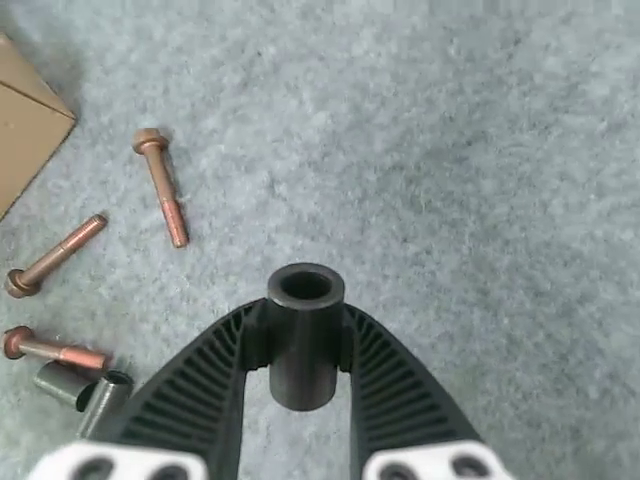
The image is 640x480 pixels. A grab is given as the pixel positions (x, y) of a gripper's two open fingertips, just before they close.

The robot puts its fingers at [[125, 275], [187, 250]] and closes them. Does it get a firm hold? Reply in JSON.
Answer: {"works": false, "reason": "slips"}

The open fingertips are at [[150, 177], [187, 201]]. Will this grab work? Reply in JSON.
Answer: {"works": false, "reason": "slips"}

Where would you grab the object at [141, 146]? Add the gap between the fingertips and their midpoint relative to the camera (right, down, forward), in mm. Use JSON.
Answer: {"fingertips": [[146, 198], [191, 179]], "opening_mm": 33, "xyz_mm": [-98, -31, 275]}

